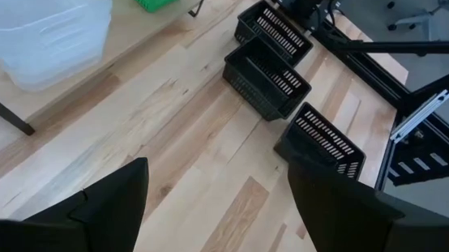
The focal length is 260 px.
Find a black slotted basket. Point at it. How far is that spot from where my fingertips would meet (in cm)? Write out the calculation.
Where the fingertips would meet: at (218, 169), depth ≈ 11.0 cm
Black slotted basket: at (262, 23), depth ≈ 61.2 cm
Ahead = object depth − fingertip depth = 61.2 − 11.0 = 50.2 cm
Right of the fingertips ≈ 15.0 cm
Down from the fingertips ≈ -25.4 cm
Total distance = √(ahead² + right² + down²) = √(50.2² + 15.0² + (-25.4)²) = 58.2 cm
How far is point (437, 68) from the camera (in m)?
2.18
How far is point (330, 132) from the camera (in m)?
0.51
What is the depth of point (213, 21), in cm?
58.4
